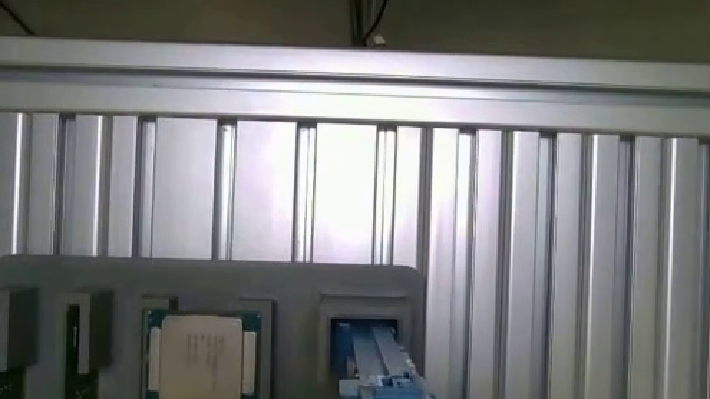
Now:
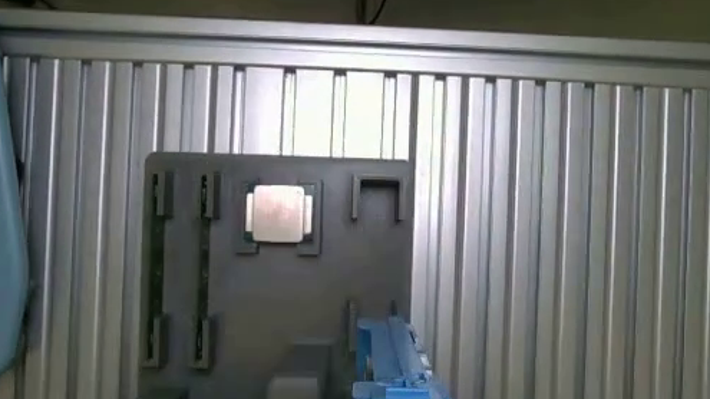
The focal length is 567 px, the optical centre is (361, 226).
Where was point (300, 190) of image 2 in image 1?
[237, 323]
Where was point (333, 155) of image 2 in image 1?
[295, 257]
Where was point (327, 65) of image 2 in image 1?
[279, 113]
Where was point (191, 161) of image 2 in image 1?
[68, 270]
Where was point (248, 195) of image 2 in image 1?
[154, 332]
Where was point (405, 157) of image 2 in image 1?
[406, 261]
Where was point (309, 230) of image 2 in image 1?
[251, 389]
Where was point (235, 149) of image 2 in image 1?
[141, 249]
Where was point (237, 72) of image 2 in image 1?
[144, 125]
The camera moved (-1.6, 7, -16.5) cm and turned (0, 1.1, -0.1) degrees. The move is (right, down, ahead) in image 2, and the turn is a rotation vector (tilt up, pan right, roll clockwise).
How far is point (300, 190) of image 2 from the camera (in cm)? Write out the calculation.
Same point in image 1: (237, 323)
Lens distortion: small
With the camera's turn undone = (237, 323) rotated by (0, -1.1, 0.1) degrees = (225, 323)
Shift in y = 323 - 190 = 133 px
Pixels from centre = 323 - 226 = 97 px
Depth = (focal length * move down - pixels from centre * move ahead) / shift = (567 * 7 - 97 * (-16.5)) / 133 = (3969 - (-1600.5)) / 133 = 5569.5 / 133 = 41.9 cm
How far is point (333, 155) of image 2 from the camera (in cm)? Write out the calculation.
Same point in image 1: (295, 257)
Lens distortion: small
With the camera's turn undone = (295, 257) rotated by (0, -1.1, 0.1) degrees = (284, 257)
Shift in y = 257 - 155 = 102 px
Pixels from centre = 257 - 226 = 31 px
Depth = (focal length * move down - pixels from centre * move ahead) / shift = (567 * 7 - 31 * (-16.5)) / 102 = (3969 - (-511.5)) / 102 = 4480.5 / 102 = 43.9 cm
